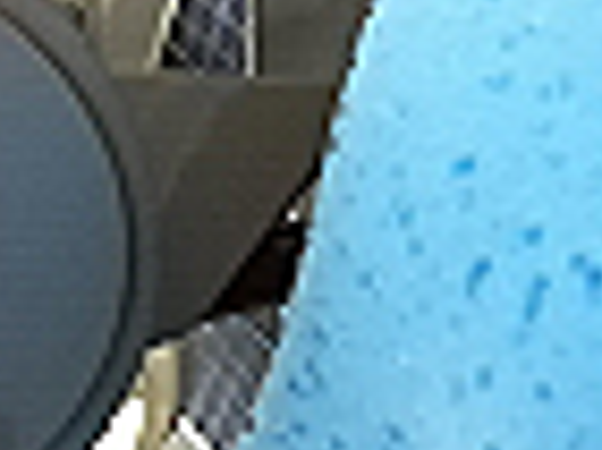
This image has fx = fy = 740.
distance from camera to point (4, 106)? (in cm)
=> 14.9 centimetres
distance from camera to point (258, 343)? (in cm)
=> 107.3 centimetres
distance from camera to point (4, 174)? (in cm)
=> 15.0 centimetres
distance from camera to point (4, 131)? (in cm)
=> 14.9 centimetres
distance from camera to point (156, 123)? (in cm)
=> 21.9 centimetres
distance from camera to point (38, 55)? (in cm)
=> 15.2 centimetres
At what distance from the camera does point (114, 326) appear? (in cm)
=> 16.8 centimetres
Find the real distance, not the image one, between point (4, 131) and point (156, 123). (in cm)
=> 7.2 centimetres
